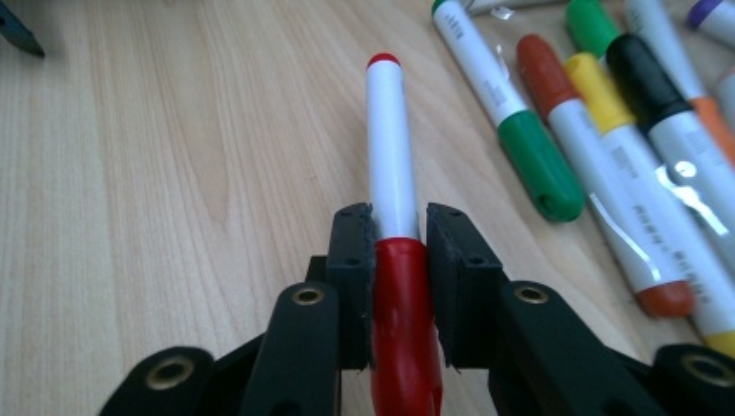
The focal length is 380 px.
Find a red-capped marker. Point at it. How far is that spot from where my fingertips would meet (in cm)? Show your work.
Where the fingertips would meet: at (396, 230), depth ≈ 11.2 cm
Red-capped marker: at (626, 212), depth ≈ 13.4 cm
Ahead = object depth - fingertip depth = 13.4 - 11.2 = 2.2 cm
Right of the fingertips ≈ 8.4 cm
Down from the fingertips ≈ -0.5 cm
Total distance = sqrt(ahead^2 + right^2 + down^2) = sqrt(2.2^2 + 8.4^2 + (-0.5)^2) = 8.7 cm
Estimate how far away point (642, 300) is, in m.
0.13
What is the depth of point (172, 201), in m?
0.14
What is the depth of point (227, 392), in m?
0.06
